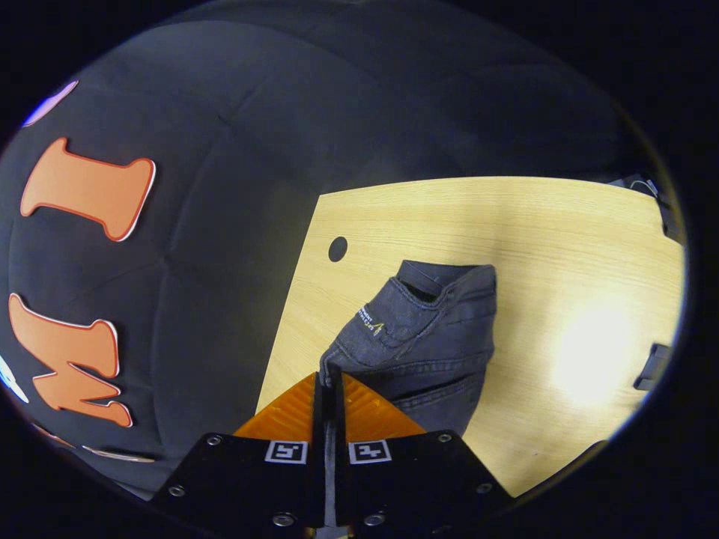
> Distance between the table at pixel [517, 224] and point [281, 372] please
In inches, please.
About 23.0 in apart.
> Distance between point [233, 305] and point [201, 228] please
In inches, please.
About 7.9 in apart.
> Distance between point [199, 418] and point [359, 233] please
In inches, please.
About 26.4 in apart.
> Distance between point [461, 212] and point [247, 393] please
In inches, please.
About 27.1 in apart.
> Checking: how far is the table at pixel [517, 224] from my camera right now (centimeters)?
Somewhere near 25.3 cm.
